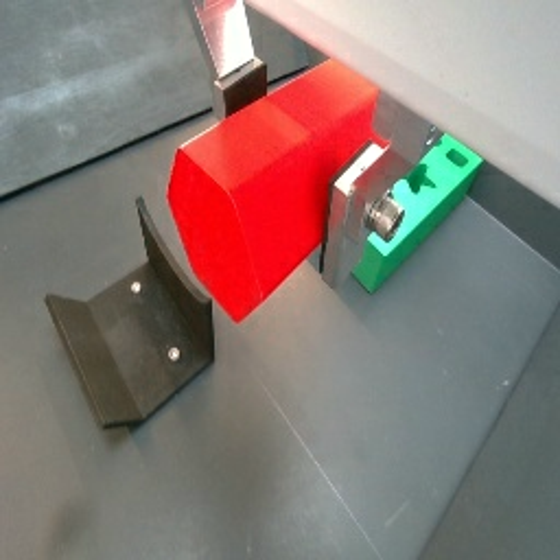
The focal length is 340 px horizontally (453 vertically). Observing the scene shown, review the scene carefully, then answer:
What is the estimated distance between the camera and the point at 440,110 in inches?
2.59

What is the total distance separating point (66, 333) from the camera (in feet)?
0.963

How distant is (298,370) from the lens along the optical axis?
1.110 feet

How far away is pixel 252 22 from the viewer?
1.920 feet

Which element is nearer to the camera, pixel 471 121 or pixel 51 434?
pixel 471 121

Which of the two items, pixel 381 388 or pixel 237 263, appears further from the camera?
pixel 381 388

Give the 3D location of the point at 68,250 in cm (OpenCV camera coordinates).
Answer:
(-23.2, -2.5, 38.3)

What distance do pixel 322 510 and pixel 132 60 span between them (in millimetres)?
492

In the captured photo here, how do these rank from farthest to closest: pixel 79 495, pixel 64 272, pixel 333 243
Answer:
pixel 64 272 → pixel 79 495 → pixel 333 243

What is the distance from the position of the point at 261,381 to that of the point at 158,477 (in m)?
0.108

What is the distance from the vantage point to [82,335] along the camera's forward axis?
1.004 feet

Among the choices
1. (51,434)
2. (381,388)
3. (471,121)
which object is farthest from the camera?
(381,388)

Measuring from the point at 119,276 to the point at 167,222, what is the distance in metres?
0.079

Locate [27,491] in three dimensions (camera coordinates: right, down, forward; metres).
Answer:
(-0.193, 0.124, 0.265)

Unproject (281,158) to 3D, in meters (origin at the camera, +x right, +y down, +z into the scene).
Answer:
(0.002, -0.030, 0.111)

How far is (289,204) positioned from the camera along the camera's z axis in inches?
4.68

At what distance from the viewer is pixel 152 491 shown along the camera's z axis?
0.896 feet

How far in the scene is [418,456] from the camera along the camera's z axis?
30.8 centimetres

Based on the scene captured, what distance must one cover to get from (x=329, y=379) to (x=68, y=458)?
0.768 ft

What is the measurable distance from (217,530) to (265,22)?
1.942ft

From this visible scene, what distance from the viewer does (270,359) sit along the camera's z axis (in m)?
0.341

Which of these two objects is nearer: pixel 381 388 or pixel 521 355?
pixel 381 388

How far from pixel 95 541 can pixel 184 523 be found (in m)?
0.066
